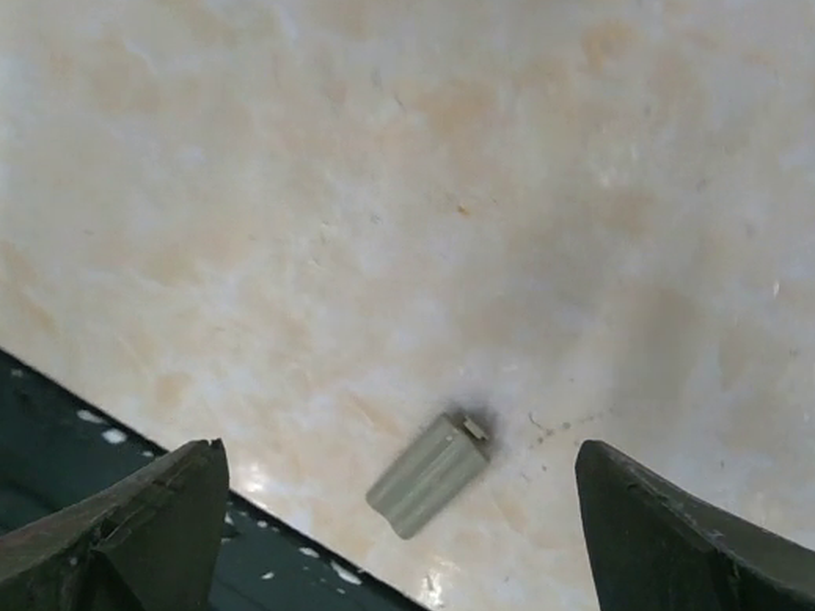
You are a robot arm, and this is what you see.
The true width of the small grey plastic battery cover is 2.4 cm.
